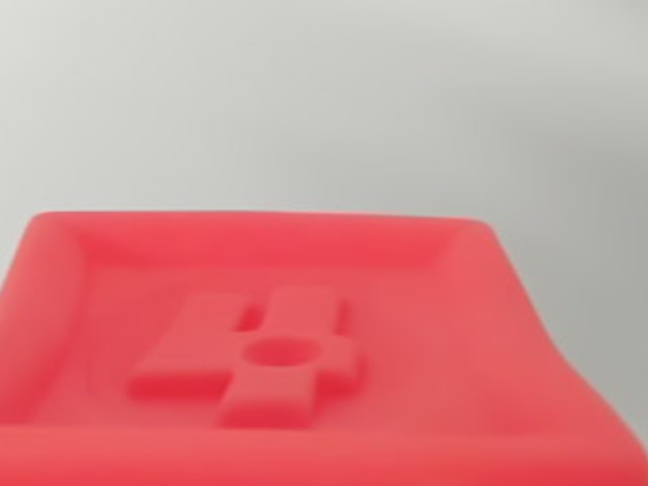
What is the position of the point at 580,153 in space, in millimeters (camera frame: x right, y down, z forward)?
(68, -24, 258)

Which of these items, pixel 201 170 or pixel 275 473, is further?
pixel 201 170

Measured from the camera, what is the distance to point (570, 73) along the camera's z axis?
0.252m

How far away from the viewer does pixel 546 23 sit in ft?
0.813

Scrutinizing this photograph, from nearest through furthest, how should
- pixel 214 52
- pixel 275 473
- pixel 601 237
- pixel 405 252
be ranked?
pixel 275 473 < pixel 405 252 < pixel 214 52 < pixel 601 237

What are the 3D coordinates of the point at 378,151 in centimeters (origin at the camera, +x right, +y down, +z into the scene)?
(1.4, -2.4, 25.5)

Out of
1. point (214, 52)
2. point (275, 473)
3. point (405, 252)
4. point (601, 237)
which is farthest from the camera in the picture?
point (601, 237)

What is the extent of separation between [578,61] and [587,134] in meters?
0.019

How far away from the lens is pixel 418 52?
248 mm

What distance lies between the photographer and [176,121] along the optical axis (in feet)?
0.819

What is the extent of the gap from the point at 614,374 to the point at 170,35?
15.5 cm

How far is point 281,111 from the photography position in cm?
25.1

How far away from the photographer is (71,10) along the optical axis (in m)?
0.240

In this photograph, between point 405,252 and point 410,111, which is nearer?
point 405,252

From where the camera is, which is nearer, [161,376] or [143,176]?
[161,376]

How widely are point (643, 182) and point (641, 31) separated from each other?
4.0 cm

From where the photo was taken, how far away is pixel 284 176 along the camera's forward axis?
0.256m

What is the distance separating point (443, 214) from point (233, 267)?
0.159 meters

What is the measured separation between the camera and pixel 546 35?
24.9 centimetres

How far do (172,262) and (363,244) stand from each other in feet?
0.071

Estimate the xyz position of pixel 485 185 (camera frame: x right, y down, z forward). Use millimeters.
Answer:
(43, -15, 260)

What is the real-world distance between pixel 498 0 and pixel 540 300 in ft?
0.270

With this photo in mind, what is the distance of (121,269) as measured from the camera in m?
0.105
